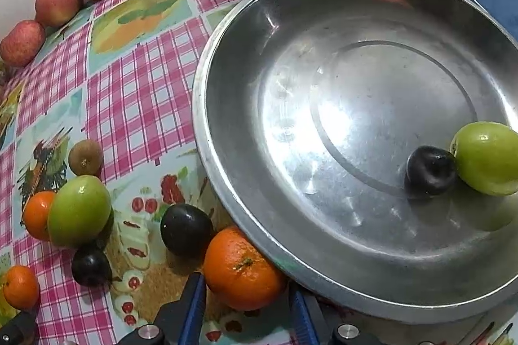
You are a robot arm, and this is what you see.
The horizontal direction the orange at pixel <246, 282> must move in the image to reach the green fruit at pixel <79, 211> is left.
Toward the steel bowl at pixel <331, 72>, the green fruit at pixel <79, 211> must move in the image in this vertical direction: up.
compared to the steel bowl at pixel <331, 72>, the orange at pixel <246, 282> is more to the left in this shot.
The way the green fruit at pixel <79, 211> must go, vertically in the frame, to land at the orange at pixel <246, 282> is down.
